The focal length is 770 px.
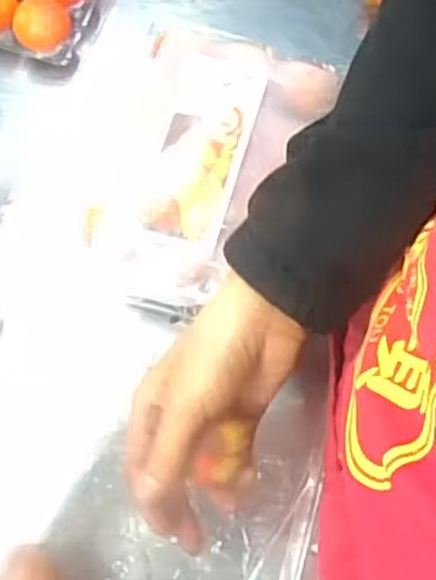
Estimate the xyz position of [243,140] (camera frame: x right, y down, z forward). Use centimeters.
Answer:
(1.6, -9.7, 49.5)

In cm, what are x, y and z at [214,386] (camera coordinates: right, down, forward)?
(-0.2, 5.1, 41.6)

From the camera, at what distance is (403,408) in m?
0.33

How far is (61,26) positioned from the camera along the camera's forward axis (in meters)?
0.60

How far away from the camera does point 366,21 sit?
0.65 metres

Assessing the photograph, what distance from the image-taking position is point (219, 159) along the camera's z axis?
497 millimetres

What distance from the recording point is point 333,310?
41.4 centimetres

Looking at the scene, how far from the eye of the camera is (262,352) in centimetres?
42.6

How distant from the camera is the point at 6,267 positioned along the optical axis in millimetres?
594

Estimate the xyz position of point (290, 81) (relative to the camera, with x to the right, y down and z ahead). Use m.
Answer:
(0.049, -0.141, 0.515)

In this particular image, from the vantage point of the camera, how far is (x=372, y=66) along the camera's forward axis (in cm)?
39.5

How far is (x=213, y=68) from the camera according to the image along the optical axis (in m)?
0.52
